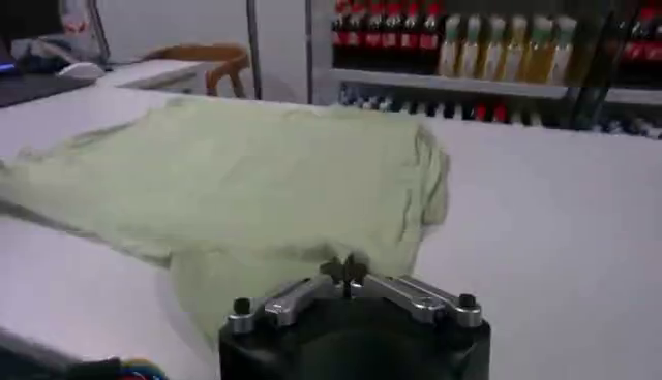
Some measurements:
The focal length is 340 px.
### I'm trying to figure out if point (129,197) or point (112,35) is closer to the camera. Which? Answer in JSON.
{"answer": "point (129,197)"}

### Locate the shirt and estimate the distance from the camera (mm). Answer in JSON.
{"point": [260, 186], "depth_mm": 428}

